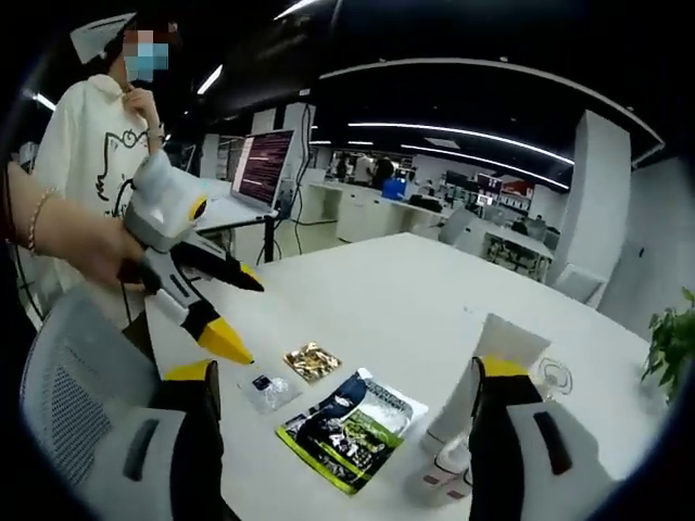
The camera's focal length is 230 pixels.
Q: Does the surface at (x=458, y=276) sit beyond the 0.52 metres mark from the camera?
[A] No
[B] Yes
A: B
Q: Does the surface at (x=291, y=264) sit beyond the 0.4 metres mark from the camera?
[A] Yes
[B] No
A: A
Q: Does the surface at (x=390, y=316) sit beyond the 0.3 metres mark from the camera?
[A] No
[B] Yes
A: B
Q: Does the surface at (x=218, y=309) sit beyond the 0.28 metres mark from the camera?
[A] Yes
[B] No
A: A
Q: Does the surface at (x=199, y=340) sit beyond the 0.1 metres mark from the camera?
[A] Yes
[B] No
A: A
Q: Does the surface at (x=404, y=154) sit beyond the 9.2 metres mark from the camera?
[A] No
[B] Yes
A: A
